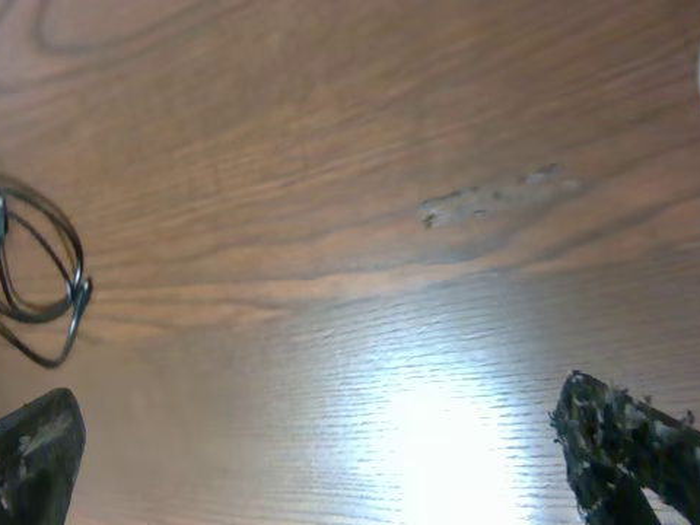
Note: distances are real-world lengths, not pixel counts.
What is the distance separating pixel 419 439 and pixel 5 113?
1.351 feet

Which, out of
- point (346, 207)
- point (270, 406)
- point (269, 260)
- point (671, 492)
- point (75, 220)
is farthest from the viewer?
point (75, 220)

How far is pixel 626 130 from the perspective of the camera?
0.242m

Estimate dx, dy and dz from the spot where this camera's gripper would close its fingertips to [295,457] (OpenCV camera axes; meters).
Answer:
(-0.031, 0.107, 0.247)

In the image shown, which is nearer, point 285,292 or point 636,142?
point 636,142

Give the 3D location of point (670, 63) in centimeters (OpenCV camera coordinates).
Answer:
(14.8, -9.2, 23.2)

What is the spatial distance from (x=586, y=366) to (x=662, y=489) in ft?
0.705

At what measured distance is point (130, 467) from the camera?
400mm

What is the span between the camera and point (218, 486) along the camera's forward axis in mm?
371

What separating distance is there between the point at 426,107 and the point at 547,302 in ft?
0.414

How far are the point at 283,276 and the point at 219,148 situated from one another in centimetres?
9.7

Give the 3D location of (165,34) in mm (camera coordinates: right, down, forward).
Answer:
(-124, -154, 307)

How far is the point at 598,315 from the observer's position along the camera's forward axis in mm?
262

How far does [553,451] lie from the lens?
0.283 metres

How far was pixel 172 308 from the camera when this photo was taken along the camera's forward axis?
35.0 cm

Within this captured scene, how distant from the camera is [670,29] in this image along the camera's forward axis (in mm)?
229

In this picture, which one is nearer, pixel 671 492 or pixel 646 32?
pixel 671 492

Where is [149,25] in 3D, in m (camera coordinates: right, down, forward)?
(-0.137, -0.162, 0.310)

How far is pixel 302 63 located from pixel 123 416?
1.051 feet

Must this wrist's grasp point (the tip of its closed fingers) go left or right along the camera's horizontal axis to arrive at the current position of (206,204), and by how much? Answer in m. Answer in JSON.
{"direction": "left", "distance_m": 0.091}

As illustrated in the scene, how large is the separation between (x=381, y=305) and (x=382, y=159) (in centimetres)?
8.9

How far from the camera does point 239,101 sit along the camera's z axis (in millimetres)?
301

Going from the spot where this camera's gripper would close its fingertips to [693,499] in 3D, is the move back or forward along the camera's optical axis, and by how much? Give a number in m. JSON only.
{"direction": "back", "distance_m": 0.027}

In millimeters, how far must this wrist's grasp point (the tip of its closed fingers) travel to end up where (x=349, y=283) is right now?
209

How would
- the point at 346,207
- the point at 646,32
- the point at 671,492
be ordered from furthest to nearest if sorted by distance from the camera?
the point at 346,207, the point at 646,32, the point at 671,492

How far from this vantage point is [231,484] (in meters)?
0.366

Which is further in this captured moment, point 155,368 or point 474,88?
point 155,368
